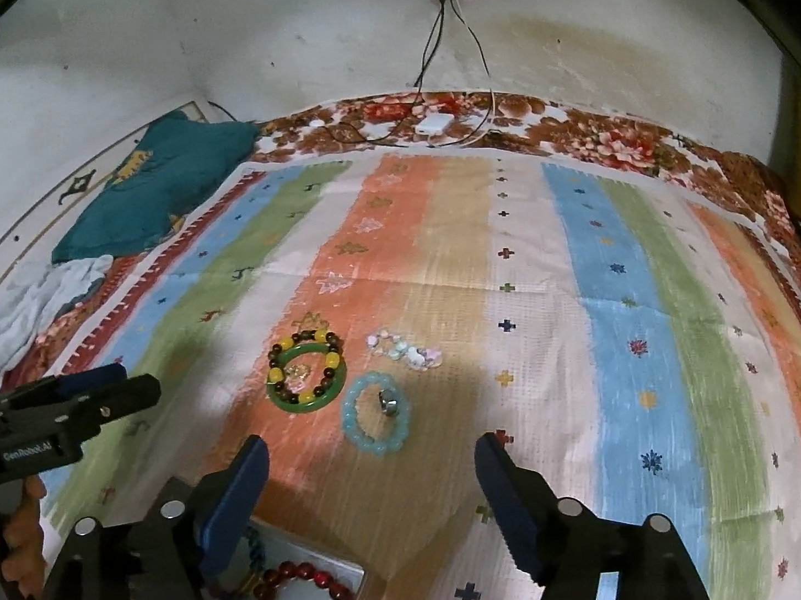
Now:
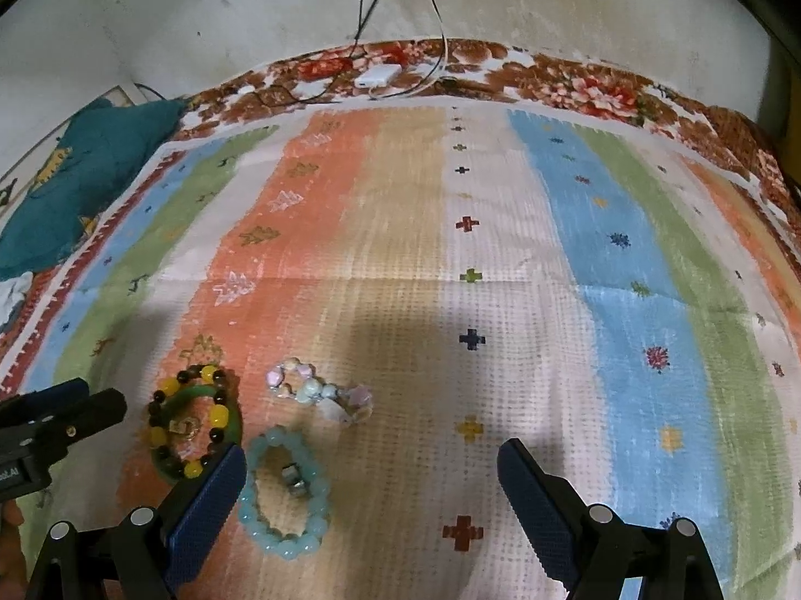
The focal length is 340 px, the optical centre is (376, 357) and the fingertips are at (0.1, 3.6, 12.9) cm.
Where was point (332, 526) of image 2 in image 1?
[412, 432]
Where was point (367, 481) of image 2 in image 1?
[436, 406]
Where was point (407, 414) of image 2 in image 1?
[464, 367]
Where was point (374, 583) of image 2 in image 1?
[440, 470]
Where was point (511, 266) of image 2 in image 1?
[536, 282]
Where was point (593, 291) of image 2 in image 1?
[592, 301]
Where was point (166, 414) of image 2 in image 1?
[282, 360]
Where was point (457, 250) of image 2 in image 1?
[498, 270]
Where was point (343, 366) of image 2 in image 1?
[420, 337]
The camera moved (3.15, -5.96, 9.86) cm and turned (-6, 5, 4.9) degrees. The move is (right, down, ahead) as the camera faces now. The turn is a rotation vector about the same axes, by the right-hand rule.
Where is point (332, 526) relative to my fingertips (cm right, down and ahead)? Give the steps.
Same point in image 1: (412, 432)
Lens distortion: too large to triangulate
Depth ≈ 16.1 cm
Right of the camera ≈ -2.3 cm
Down from the camera ≈ 8.8 cm
Offset = (right, down, depth) - fingertips = (-2.3, 8.8, 16.1) - (0.1, 3.6, 12.9) = (-2.4, 5.2, 3.2) cm
Between the fingers? no
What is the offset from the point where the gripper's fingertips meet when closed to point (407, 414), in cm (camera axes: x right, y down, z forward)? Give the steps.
Same point in image 1: (464, 367)
Lens distortion: small
With the camera's turn undone = (464, 367) rotated by (6, -5, -4.9) degrees = (432, 325)
Disparity in y = 325 - 414 = -89 px
Pixels from centre = 325 - 357 = -32 px
Depth = (focal length × move down - pixels from centre × move ahead) / disparity = (340 × (-5.96) - (-32) × 9.86) / (-89) = (-2026.4 - (-315.52)) / (-89) = -1710.88 / (-89) = 19.2 cm
Right of the camera = (x - centre x) × depth / focal length = (407 - 376) × 19.2 / 340 = 1.8 cm
Down from the camera = (y - centre y) × depth / focal length = (414 - 357) × 19.2 / 340 = 3.2 cm
Offset = (right, down, depth) - fingertips = (1.8, 3.2, 19.2) - (0.1, 3.6, 12.9) = (1.7, -0.4, 6.3) cm
Between the fingers? no
